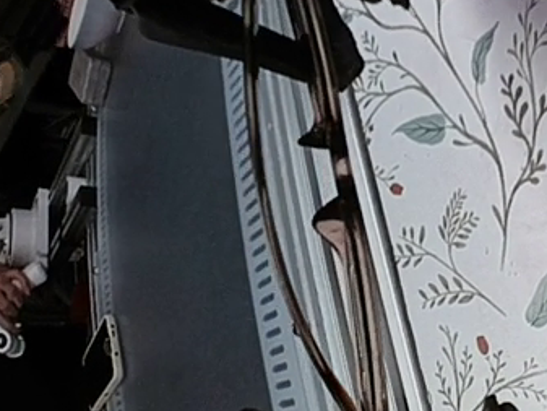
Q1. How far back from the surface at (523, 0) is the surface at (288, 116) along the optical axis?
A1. approx. 0.146m

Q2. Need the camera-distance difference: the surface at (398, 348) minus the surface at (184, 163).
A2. approx. -0.228m

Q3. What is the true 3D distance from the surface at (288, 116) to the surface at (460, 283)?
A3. approx. 0.169m

